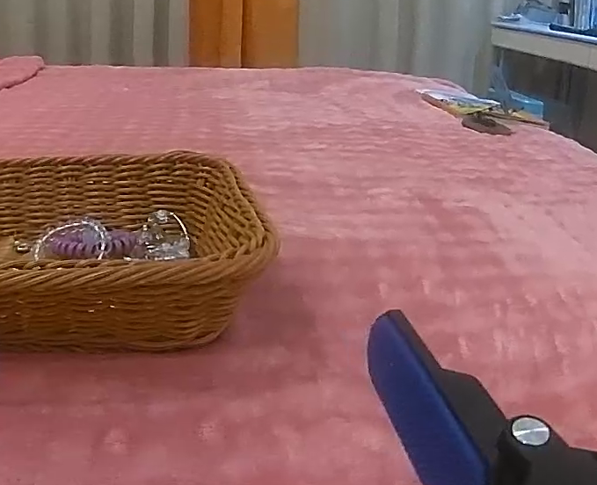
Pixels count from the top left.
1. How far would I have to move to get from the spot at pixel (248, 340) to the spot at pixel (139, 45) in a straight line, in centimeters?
They're about 189.0 cm apart.
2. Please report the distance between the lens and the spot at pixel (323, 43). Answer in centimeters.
204.9 cm or so.
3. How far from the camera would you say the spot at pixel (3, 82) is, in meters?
It's about 1.002 m away.
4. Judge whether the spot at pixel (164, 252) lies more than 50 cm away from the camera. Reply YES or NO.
NO
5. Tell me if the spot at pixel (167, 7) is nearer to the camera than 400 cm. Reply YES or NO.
YES
